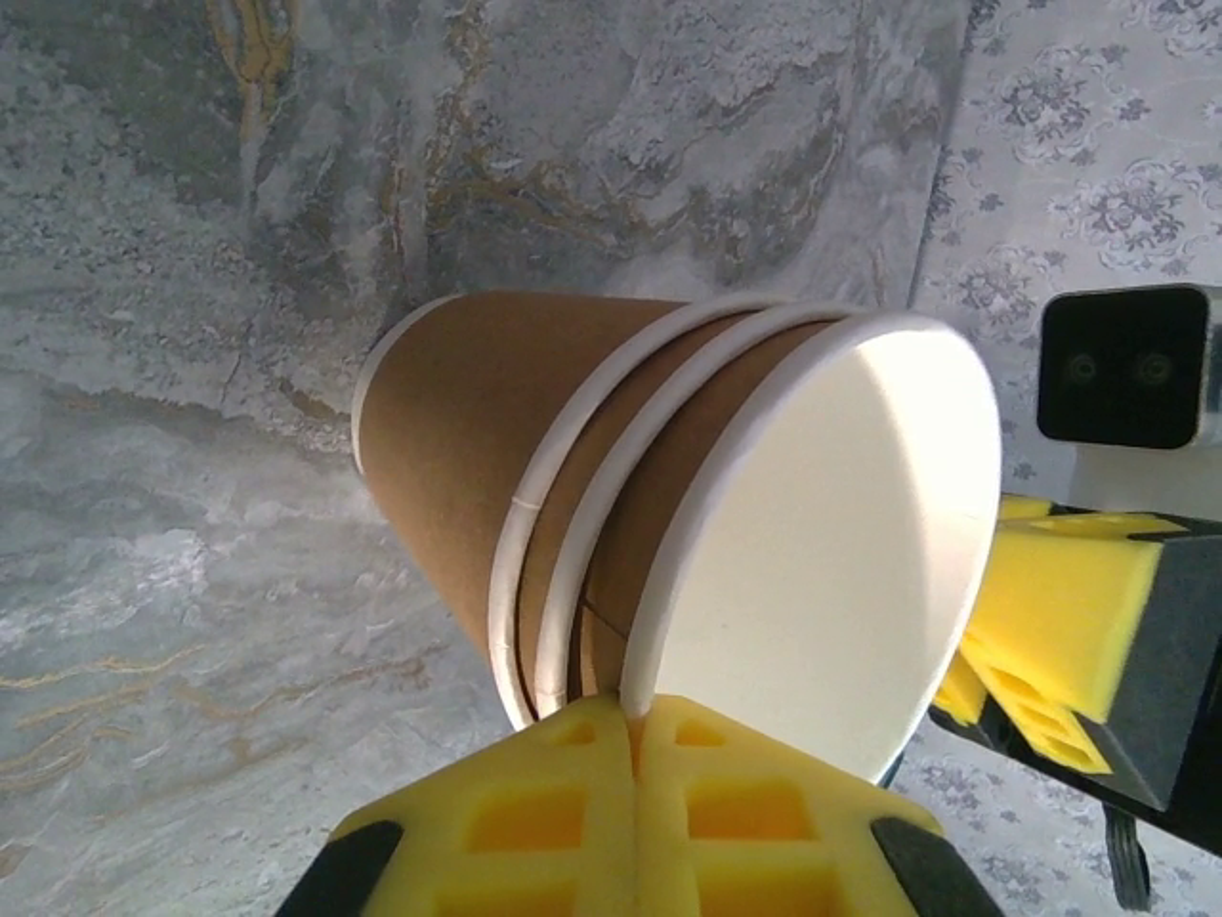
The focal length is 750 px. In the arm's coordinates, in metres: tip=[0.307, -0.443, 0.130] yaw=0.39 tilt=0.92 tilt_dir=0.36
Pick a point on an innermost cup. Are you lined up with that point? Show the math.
Innermost cup: pixel (812, 526)
Spot straight below the gripper: (522, 677)
Offset right in the image ≈ 0.054 m
Offset up in the image ≈ 0.004 m
Image right, in the arm's axes = (cos(yaw), sin(yaw)) = (cos(0.39), sin(0.39)) = (0.925, 0.380)
Image up, in the arm's axes = (-sin(yaw), cos(yaw)) = (-0.380, 0.925)
Move = offset right × image right + offset up × image up = 0.054 × (0.925, 0.380) + 0.004 × (-0.380, 0.925) = (0.048, 0.024) m
Goal = tip + move = (0.307, -0.443) + (0.048, 0.024) = (0.355, -0.419) m
Length of the move = √(0.048² + 0.024²) = 0.054 m
Lined up (within 0.02 m)? 0.054 ≥ 0.02, so no
